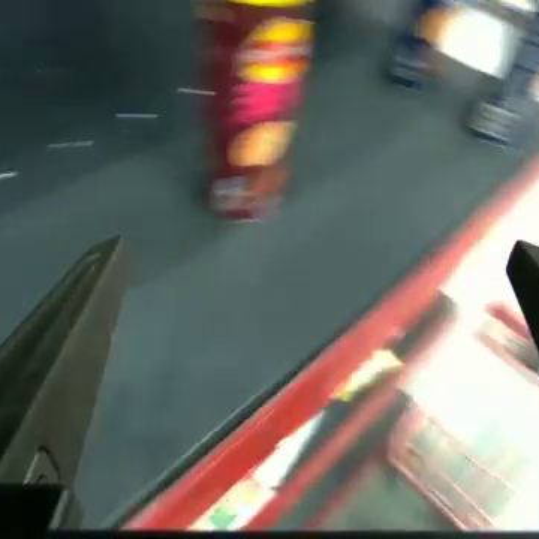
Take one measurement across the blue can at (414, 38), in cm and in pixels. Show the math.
Physical span ≈ 4.3 cm
Opposite edges: (402, 34), (435, 46)
Span in pixels = sqrt((435 - 402)^2 + (46 - 34)^2) = 35 px
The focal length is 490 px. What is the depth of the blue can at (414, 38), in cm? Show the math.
Depth = focal length * physical span / span in pixels = 490 * 4.3 / 35 = 60.2 cm
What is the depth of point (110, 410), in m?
0.329
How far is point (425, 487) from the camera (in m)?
1.142
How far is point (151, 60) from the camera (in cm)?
45.9
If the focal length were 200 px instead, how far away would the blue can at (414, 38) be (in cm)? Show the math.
Depth = focal length * physical span / span in pixels = 200 * 4.3 / 35 = 24.6 cm
